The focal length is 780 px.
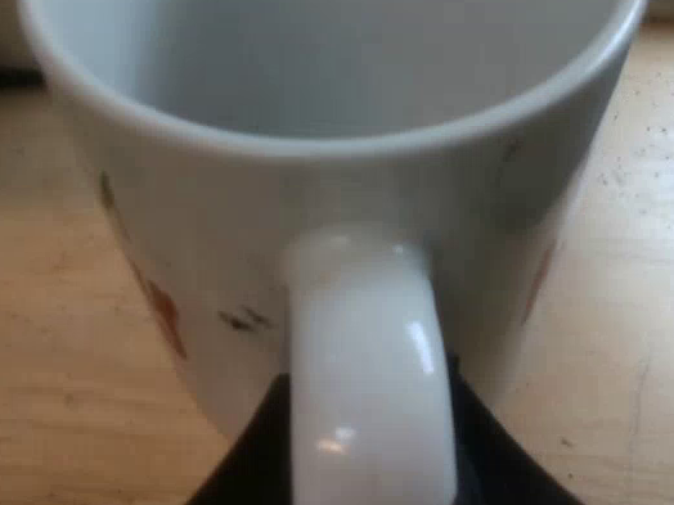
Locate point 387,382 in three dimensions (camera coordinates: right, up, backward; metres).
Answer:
(0.005, -0.014, -0.083)

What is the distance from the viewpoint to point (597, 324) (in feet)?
0.802

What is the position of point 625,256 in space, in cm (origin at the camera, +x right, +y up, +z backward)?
(9.4, -0.1, -25.6)

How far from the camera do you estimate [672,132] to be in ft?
0.919

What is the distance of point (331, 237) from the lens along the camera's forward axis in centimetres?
9.5

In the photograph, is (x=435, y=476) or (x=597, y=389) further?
(x=597, y=389)

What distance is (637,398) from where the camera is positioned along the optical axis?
233 millimetres

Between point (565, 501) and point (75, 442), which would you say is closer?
point (565, 501)

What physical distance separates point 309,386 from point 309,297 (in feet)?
0.043

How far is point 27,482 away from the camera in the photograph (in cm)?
21.7

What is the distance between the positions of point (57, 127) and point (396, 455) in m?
0.228

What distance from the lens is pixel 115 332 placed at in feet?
0.783

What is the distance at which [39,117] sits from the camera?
0.900 feet

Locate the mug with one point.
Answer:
(211, 224)

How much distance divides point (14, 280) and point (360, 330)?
0.617 feet

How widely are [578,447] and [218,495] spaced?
173 millimetres

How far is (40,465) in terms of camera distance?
0.720ft

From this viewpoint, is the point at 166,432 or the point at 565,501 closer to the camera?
the point at 565,501
